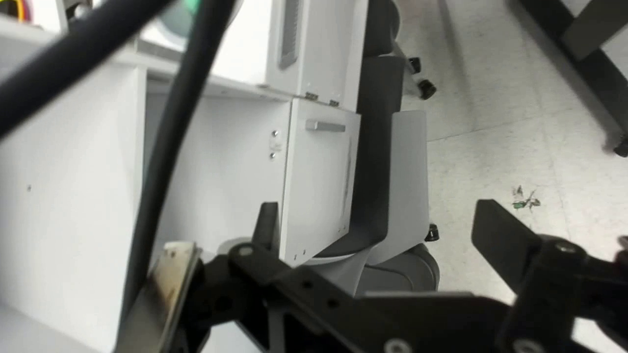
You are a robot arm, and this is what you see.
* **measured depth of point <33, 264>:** 35.4 centimetres
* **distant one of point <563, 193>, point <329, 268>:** point <563, 193>
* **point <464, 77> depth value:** 113.9 centimetres
